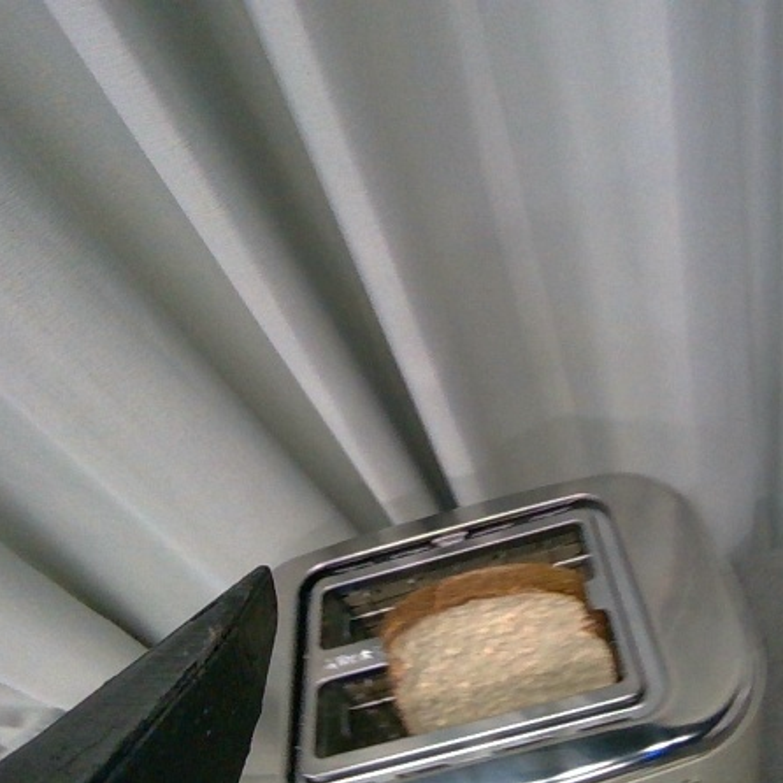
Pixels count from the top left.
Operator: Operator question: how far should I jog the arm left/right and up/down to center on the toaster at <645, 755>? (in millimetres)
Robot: Just 51 millimeters right and 173 millimeters down.
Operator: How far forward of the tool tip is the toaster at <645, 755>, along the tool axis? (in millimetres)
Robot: 93 millimeters along the approach axis.
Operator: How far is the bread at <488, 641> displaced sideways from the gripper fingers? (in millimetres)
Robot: About 10 millimeters left.
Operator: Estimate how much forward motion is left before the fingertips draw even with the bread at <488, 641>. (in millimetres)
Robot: The bread at <488, 641> is 137 millimeters ahead.
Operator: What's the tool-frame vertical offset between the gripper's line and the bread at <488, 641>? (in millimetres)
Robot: You need 158 millimeters down.
